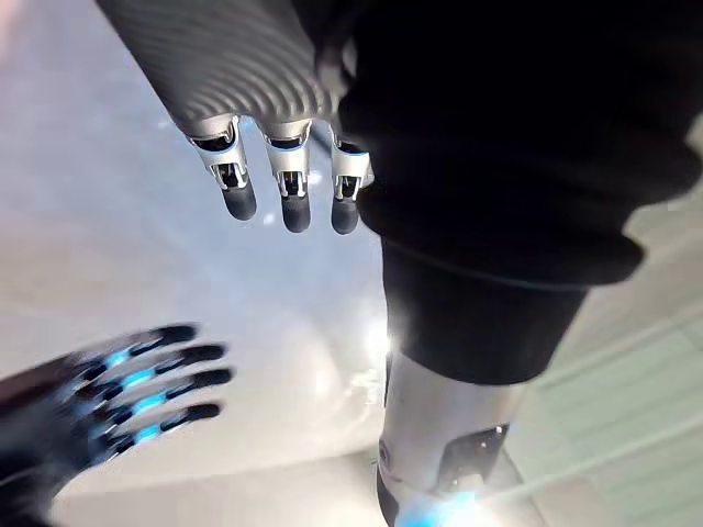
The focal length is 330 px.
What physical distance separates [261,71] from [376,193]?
1.44 inches

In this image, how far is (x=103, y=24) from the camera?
0.137 meters

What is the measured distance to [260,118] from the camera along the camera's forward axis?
8.5 cm

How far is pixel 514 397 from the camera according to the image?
0.072 m

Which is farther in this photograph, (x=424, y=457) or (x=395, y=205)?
(x=424, y=457)

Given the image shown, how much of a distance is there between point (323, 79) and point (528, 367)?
0.073 metres

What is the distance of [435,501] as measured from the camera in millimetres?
94

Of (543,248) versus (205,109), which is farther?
(205,109)

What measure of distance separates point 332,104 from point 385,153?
24 millimetres

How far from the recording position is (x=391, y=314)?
0.080 metres

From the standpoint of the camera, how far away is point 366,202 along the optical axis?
2.61 inches

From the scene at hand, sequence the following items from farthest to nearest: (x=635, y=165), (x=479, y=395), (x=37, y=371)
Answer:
(x=37, y=371) > (x=479, y=395) > (x=635, y=165)

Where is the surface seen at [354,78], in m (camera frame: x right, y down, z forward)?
(-0.001, -0.035, 0.061)

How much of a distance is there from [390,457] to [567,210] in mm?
84

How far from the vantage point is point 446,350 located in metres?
0.068

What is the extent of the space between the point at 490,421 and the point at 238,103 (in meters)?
0.092

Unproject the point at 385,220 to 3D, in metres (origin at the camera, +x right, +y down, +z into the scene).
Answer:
(0.005, -0.010, 0.061)

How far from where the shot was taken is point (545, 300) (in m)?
0.060

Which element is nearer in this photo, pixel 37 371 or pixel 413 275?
pixel 413 275

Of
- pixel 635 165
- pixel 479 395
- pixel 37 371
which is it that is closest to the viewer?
pixel 635 165

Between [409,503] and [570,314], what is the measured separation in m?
0.073

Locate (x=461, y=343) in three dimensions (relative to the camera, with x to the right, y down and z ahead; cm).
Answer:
(2.0, 1.4, 6.6)

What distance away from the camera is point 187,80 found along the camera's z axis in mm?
73
